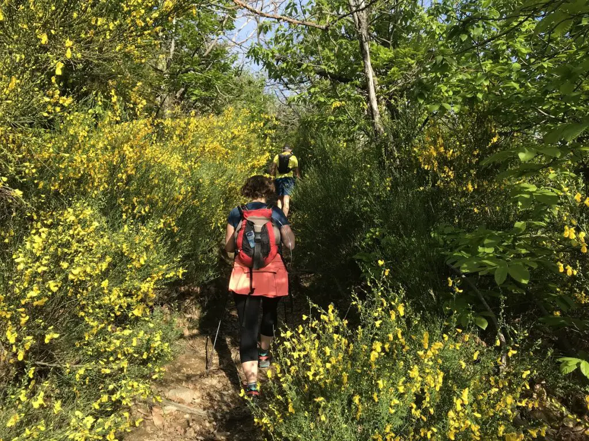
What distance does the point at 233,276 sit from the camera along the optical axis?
3.01 meters

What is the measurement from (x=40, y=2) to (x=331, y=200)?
3.73 meters

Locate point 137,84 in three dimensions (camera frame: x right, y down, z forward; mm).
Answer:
(-2848, -2482, 6375)

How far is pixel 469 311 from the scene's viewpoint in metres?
2.67

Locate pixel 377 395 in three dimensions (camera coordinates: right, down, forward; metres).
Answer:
(0.44, 0.93, 1.85)

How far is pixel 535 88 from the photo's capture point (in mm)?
3211

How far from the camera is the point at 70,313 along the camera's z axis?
2461 millimetres

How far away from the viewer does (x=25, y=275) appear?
84.5 inches

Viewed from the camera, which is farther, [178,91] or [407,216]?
[178,91]

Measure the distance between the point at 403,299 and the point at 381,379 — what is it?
1482mm

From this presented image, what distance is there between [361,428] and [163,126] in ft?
19.2

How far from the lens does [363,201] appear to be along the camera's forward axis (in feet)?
13.2

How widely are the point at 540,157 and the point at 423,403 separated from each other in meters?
2.81

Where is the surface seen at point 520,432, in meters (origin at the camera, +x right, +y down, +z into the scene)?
(1.12, 1.05, 1.73)

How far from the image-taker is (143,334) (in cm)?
254

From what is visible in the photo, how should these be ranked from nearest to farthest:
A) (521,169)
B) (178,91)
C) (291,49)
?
(521,169)
(291,49)
(178,91)

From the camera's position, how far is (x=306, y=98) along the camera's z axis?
23.1 ft

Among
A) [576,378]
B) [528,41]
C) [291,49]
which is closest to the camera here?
[576,378]

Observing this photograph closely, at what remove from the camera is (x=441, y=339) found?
2.46m

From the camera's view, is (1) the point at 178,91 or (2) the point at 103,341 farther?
(1) the point at 178,91

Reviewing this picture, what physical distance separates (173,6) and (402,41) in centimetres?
523

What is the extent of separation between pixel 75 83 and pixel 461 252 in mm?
6092

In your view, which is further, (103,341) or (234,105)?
(234,105)
